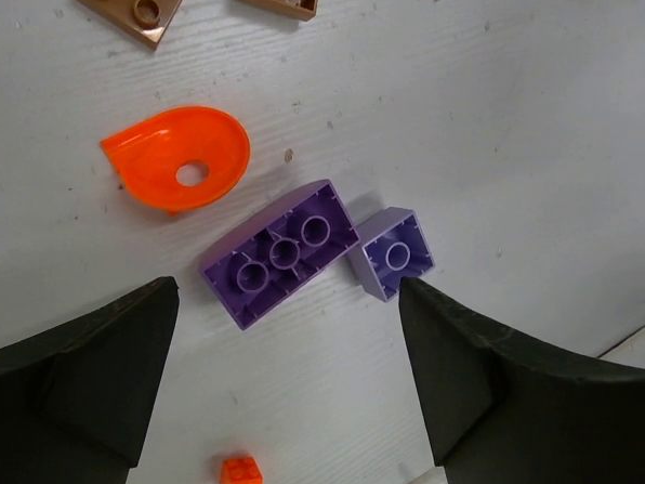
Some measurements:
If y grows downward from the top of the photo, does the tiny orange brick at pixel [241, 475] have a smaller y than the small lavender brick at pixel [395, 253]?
no
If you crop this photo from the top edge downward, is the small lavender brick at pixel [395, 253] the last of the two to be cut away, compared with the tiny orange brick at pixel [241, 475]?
no
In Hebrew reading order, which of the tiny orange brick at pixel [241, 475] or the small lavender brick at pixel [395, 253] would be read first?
the small lavender brick
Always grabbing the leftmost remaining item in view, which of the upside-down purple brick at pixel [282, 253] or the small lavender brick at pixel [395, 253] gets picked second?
the small lavender brick
